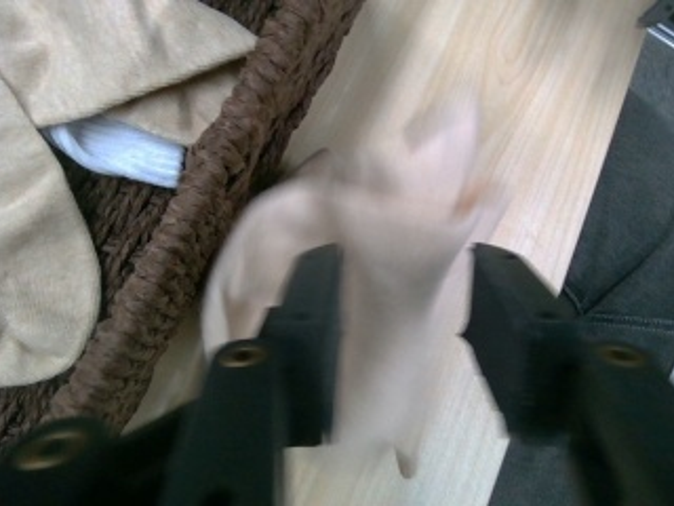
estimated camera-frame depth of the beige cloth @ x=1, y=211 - 6.5 inches
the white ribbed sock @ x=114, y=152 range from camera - 6.9 inches
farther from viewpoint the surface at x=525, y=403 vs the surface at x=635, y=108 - the surface at x=635, y=108
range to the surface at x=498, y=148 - 8.9 inches
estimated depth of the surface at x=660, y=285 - 12.8 inches
